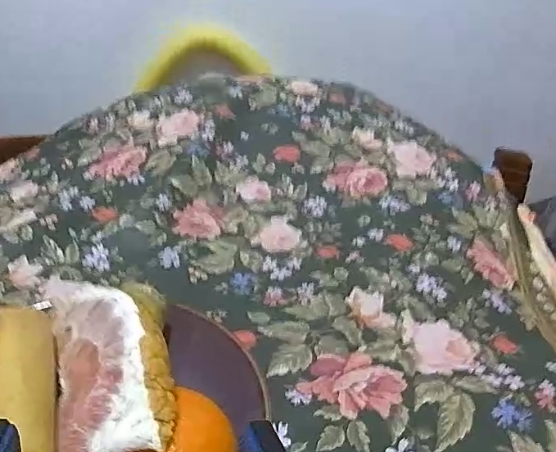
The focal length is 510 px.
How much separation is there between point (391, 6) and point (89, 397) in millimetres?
1361

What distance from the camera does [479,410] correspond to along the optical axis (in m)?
0.256

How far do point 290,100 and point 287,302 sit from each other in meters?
0.332

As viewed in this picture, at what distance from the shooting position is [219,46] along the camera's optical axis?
1353 millimetres

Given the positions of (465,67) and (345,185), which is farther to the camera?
(465,67)

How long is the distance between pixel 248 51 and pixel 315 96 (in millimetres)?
820

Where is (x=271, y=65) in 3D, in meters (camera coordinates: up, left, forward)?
(0.452, -0.002, 1.399)

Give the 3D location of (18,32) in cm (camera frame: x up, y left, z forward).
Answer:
(63.0, 74.1, 133.4)

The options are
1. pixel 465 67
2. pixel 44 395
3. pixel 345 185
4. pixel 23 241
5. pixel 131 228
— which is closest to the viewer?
pixel 44 395

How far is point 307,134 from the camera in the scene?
557mm

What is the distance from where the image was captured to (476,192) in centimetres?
50.3

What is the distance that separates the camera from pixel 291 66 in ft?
4.585

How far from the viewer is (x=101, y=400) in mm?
172

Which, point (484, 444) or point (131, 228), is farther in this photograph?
point (131, 228)

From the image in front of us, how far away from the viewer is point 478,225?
0.471 meters

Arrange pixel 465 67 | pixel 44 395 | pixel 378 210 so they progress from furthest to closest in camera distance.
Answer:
1. pixel 465 67
2. pixel 378 210
3. pixel 44 395

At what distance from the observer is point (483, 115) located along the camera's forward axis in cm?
142.9

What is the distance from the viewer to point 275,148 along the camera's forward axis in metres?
0.534

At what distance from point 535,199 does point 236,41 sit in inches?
41.93

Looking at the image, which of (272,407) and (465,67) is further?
(465,67)

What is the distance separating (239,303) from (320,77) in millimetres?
1179

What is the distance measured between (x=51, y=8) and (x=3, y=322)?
1.399 metres

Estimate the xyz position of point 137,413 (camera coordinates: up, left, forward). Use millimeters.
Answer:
(-67, 49, 168)
